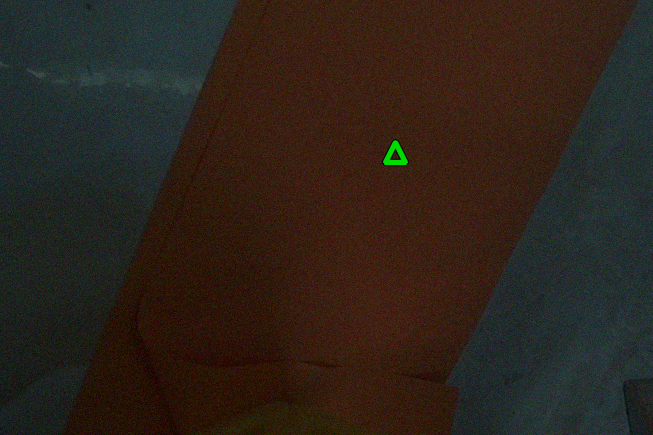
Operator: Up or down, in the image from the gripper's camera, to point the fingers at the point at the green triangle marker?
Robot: up
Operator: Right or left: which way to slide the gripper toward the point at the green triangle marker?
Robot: right
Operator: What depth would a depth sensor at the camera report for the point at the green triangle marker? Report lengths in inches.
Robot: 3.5
